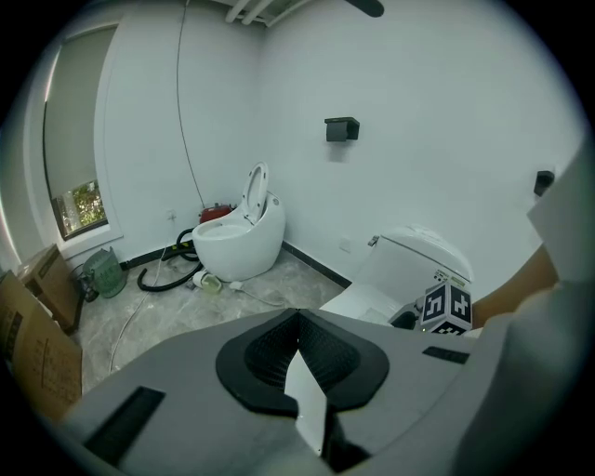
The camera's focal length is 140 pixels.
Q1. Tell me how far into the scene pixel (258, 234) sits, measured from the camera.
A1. 91.6 centimetres

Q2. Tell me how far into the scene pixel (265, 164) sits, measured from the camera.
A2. 88.6 centimetres

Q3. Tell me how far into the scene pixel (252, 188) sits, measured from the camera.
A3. 106.8 centimetres

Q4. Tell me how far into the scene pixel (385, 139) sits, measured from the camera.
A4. 60.5 centimetres

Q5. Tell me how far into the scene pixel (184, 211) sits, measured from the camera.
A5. 122.6 centimetres

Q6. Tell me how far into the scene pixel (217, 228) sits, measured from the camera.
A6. 107.6 centimetres

